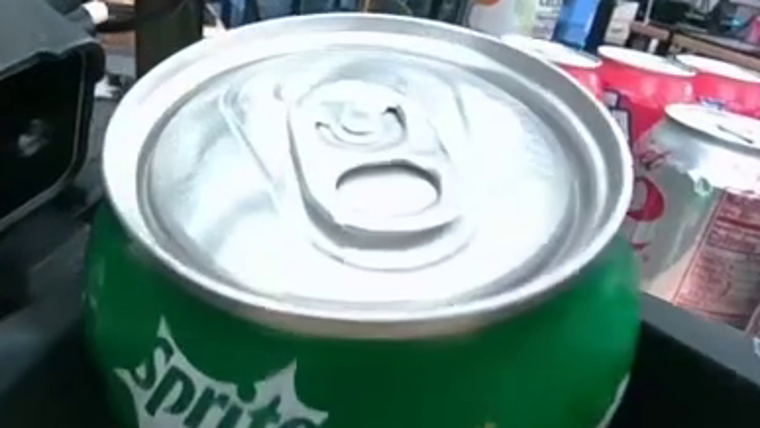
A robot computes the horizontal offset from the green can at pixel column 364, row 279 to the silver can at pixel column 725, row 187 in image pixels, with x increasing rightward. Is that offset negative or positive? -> positive
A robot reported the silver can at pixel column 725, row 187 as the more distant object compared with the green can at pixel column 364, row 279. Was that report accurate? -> yes
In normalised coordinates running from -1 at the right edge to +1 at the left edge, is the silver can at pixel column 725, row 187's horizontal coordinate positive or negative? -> negative
